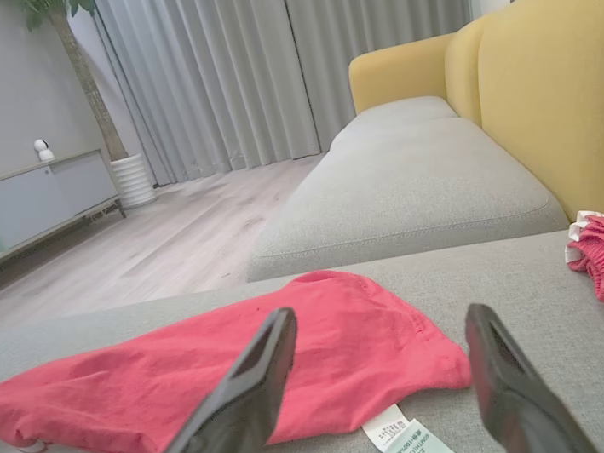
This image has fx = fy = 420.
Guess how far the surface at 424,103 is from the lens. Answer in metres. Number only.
2.308
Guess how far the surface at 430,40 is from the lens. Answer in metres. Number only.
2.761
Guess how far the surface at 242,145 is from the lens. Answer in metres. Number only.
4.149
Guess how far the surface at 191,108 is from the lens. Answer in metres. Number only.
4.136
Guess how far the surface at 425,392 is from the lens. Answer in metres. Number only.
0.250
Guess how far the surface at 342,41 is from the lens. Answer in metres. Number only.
3.678
